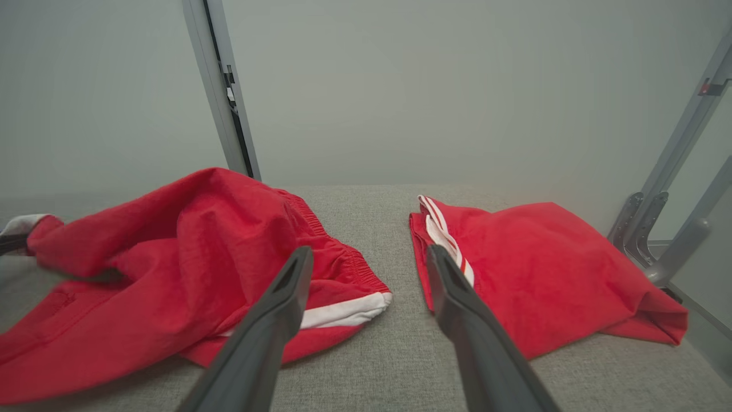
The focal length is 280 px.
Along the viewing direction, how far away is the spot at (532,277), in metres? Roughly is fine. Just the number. 0.22
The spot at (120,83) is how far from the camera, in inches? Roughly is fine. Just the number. 22
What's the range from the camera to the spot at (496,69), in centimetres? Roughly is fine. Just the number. 54
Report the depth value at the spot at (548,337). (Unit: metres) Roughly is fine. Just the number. 0.18
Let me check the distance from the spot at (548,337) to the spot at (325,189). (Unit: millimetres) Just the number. 313
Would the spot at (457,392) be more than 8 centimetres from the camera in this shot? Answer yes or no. yes
